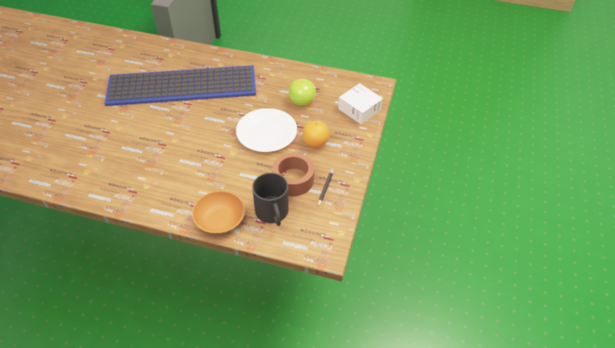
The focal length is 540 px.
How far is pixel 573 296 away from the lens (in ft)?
6.33

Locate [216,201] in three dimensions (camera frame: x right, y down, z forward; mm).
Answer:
(-223, 67, 1332)

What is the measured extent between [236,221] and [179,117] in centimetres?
41.4

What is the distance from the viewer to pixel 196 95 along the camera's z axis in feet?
5.19

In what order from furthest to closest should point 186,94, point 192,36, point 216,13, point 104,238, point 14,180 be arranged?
1. point 216,13
2. point 192,36
3. point 104,238
4. point 186,94
5. point 14,180

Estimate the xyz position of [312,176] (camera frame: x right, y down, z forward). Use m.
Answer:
(0.012, 0.006, 1.348)

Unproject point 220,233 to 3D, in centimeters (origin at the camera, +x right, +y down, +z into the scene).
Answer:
(-20.1, 13.6, 125.1)

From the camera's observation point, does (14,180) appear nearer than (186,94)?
Yes

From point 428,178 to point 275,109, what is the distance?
0.97 m

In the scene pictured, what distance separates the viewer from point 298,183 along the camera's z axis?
1327 mm

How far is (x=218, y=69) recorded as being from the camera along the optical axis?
1.65 metres

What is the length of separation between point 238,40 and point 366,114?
156.1 centimetres

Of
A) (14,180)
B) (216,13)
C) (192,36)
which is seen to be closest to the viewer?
(14,180)

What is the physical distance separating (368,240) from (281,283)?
378 millimetres

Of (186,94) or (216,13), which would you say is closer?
(186,94)

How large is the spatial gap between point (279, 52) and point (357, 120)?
140.2cm

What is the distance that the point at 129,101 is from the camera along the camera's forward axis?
5.128 feet

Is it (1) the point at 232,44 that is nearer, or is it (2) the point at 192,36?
(2) the point at 192,36

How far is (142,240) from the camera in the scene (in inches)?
81.25

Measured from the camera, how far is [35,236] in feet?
6.79

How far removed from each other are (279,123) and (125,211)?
0.47 metres

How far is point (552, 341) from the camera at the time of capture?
5.971 ft

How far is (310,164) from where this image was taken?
1366 mm
